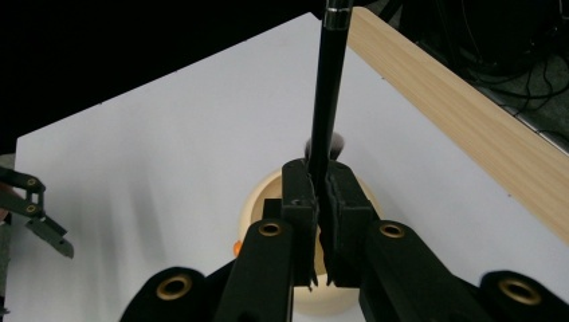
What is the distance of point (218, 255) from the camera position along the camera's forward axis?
296mm

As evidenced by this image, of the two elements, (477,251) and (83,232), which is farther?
(83,232)

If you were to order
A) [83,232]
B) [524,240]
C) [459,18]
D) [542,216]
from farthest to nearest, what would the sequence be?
[459,18]
[83,232]
[542,216]
[524,240]

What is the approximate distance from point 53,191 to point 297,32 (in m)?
0.418

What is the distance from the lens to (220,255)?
296 millimetres

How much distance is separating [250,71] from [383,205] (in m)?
0.276

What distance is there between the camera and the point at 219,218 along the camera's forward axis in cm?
31.8

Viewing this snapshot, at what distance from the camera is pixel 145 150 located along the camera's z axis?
0.389 m

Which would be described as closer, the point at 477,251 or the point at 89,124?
the point at 477,251

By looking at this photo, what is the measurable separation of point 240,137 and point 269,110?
0.178 ft

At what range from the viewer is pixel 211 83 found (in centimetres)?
44.0

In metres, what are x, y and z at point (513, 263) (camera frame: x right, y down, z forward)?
(0.200, 0.090, 0.252)

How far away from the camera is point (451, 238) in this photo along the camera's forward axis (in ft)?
0.889

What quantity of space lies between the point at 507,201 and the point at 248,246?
316 mm

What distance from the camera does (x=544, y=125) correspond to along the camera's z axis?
3.873 ft

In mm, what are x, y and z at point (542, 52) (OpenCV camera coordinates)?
(1114, -465, 1249)

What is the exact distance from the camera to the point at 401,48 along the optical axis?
458mm
